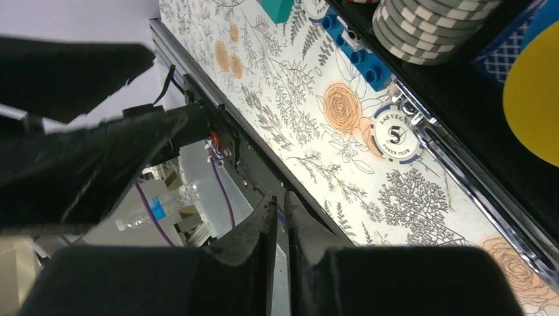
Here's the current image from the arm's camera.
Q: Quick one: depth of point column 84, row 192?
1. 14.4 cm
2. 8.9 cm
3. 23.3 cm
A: 1.
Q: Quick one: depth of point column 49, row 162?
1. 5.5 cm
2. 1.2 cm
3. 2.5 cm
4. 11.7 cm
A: 4.
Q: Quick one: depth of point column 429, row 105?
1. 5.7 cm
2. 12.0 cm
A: 2.
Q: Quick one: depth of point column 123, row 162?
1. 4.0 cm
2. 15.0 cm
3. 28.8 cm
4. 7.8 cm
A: 2.
